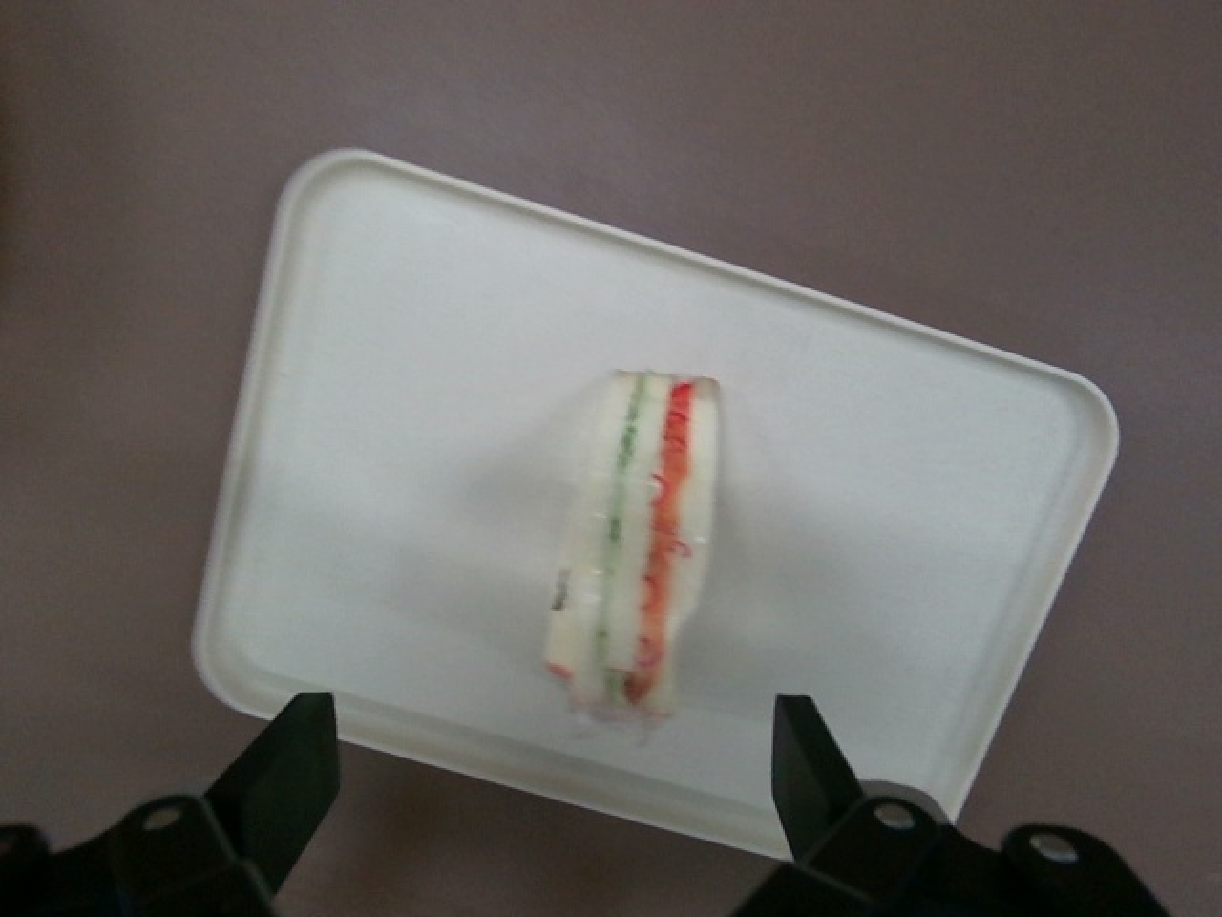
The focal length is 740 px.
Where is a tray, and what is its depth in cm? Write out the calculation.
Location: (382, 344)
Edge pixels: (237, 411), (1026, 656)
Span in the image = sqrt((1026 - 237)^2 + (656 - 411)^2) = 826 px
Real span ≈ 38.6 cm
Depth = focal length * real span / span in the image = 740 * 38.6 / 826 = 34.6 cm
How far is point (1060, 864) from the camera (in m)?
0.092
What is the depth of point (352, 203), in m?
0.317
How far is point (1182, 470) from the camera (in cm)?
33.4
